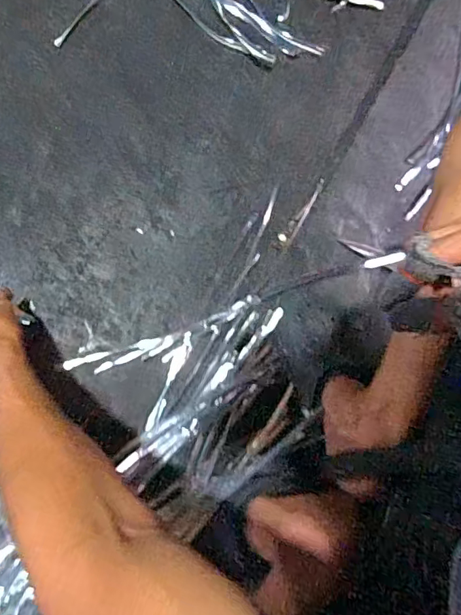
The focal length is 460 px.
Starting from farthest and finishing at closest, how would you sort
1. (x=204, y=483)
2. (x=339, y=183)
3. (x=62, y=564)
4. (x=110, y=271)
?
(x=339, y=183) → (x=110, y=271) → (x=204, y=483) → (x=62, y=564)

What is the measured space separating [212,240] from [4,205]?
302 millimetres

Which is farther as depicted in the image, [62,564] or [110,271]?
[110,271]

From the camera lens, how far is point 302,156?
70.5 centimetres

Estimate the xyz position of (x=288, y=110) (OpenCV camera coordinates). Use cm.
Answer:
(8.6, -30.6, 70.1)

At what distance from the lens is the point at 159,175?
0.66m

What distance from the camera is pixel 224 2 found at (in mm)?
687

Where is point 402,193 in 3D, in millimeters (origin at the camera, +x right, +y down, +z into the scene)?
(249, -176, 722)

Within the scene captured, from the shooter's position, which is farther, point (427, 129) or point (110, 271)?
point (427, 129)

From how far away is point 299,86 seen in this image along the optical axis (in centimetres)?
70.0

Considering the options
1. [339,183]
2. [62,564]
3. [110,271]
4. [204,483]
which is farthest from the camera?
[339,183]

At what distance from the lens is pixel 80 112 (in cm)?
64.5

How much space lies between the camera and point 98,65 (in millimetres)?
655

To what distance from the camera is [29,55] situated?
0.64 meters

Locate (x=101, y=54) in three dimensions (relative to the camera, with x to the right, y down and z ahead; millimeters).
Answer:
(-200, -394, 657)

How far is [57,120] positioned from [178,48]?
0.714 feet

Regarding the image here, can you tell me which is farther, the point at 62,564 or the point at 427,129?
the point at 427,129

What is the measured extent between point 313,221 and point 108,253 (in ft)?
1.00

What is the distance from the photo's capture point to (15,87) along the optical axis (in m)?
0.63

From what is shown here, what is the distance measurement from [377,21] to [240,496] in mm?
706

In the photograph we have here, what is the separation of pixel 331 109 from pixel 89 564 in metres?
0.68

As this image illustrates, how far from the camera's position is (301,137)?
70.5cm

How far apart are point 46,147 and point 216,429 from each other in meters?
0.46
